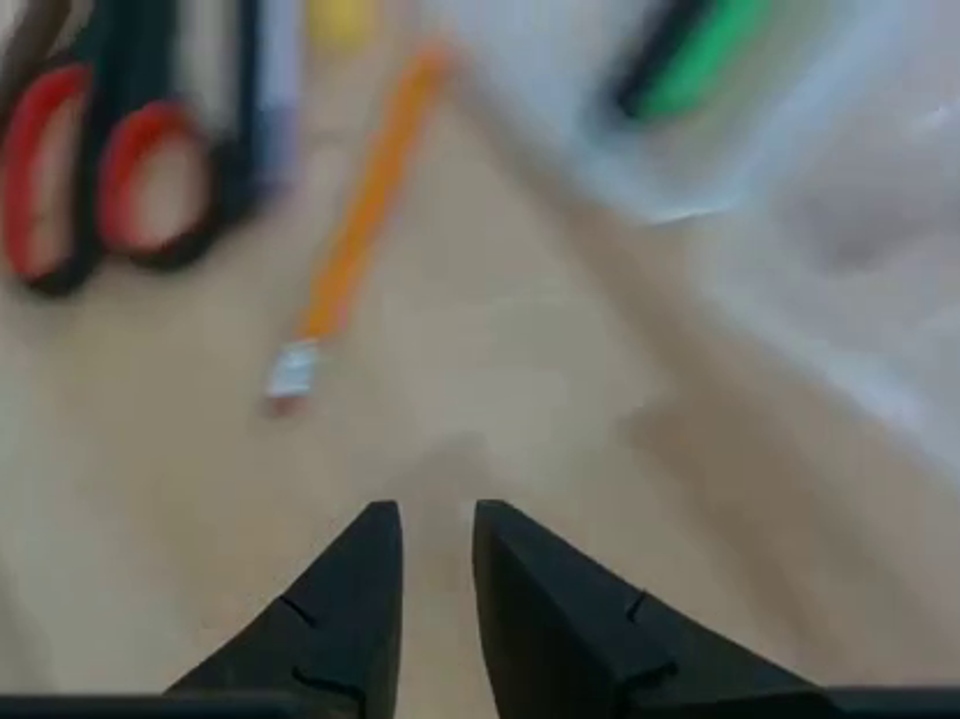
Q: Where is the orange pencil seen at (345, 267) vertically in the frame compared to the scissors seen at (114, 70), up or down?
A: Down
Q: which way do i move the gripper sideways to get away from the scissors seen at (114, 70)?
A: Right
Q: To line the gripper up with the orange pencil seen at (345, 267) along the image's horizontal axis, should it move left or right?
A: Left
